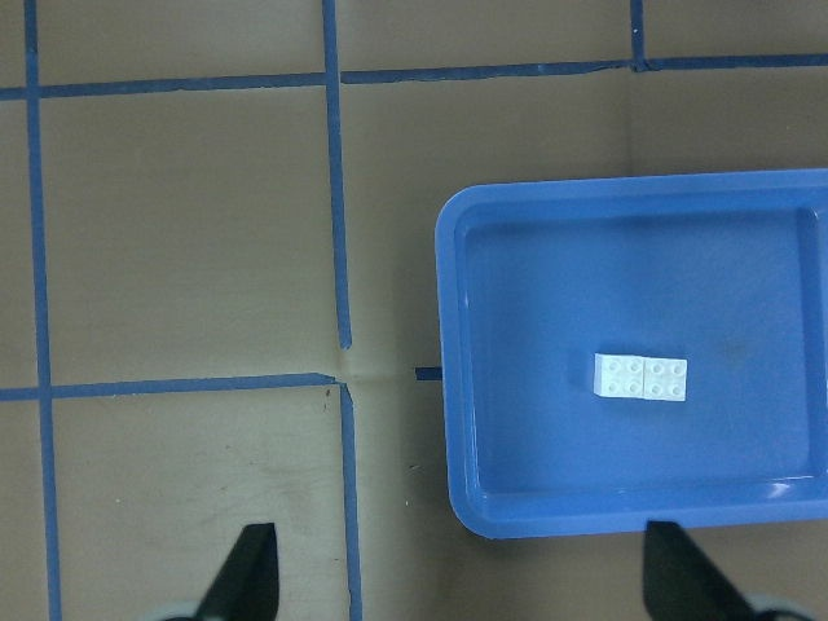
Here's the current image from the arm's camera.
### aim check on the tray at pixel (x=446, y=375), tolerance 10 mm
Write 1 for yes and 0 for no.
0

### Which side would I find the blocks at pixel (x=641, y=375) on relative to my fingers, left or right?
Should be right.

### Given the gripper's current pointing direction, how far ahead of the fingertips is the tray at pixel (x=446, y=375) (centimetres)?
Around 28.7 cm to go.

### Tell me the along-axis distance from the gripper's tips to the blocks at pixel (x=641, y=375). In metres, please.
About 0.299 m, forward only.

